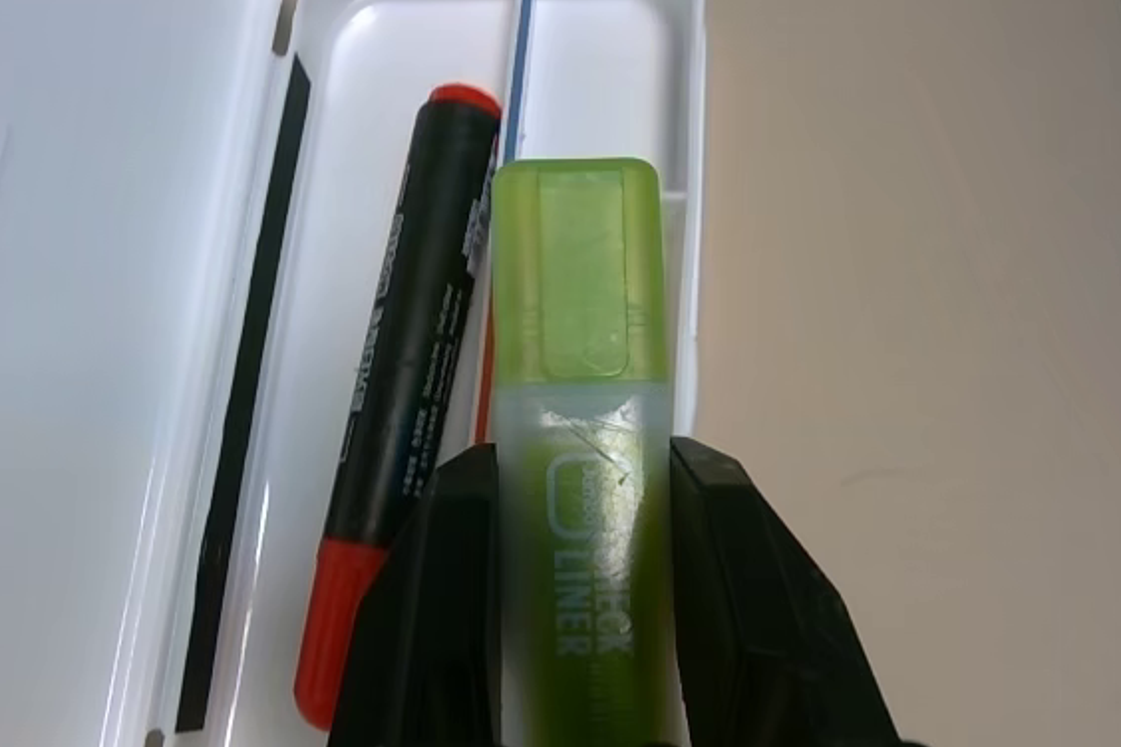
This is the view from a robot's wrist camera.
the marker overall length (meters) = 0.13
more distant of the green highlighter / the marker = marker
